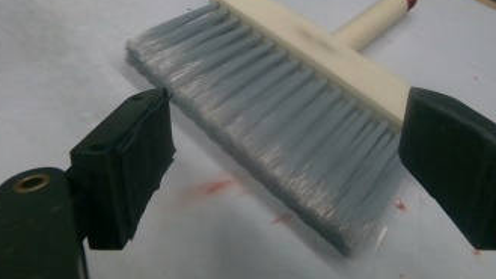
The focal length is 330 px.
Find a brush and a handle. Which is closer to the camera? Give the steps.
Brush: pixel (297, 104), depth ≈ 16.6 cm
Handle: pixel (358, 33), depth ≈ 22.8 cm
Depths: 16.6 < 22.8
Closer: brush
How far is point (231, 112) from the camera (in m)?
0.155
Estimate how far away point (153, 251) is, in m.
0.121
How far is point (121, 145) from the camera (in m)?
0.069
